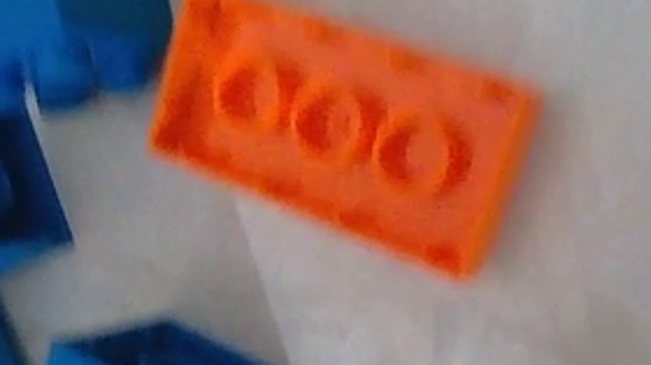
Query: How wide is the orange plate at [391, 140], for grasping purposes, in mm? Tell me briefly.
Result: Around 30 millimeters across.
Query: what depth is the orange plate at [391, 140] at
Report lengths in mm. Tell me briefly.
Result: I'd estimate 146 millimeters.
